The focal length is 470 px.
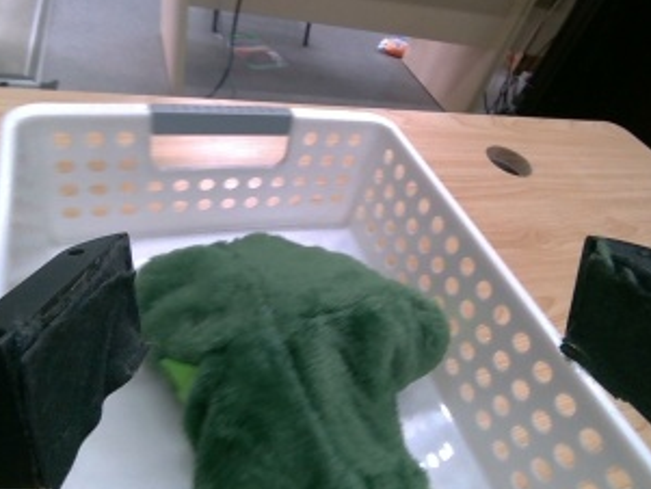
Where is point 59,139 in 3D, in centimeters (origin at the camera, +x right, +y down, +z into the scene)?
(-13.0, -5.1, 22.3)

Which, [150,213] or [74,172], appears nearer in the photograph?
[74,172]

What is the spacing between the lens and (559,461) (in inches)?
7.81

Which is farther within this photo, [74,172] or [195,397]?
[74,172]

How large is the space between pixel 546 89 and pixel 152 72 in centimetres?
132.7

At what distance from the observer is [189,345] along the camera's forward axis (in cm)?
18.2

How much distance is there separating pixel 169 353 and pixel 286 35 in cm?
230.2

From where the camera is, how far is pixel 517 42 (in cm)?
175.8

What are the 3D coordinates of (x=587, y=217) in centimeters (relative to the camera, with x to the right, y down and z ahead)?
(24.1, -2.5, 44.3)

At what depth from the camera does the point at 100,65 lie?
160.9cm

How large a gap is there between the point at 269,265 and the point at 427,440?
0.12 metres

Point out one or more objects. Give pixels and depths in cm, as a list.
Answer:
- green cloth [301,353]: 17.7 cm
- basket [515,345]: 21.5 cm

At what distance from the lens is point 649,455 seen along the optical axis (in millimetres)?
172

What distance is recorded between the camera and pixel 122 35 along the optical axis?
1.80m

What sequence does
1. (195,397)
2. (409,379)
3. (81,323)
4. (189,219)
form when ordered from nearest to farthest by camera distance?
(81,323) < (195,397) < (409,379) < (189,219)

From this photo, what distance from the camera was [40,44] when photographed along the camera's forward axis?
63.46 inches

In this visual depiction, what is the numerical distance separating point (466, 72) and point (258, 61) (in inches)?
34.06

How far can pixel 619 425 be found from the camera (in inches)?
6.97
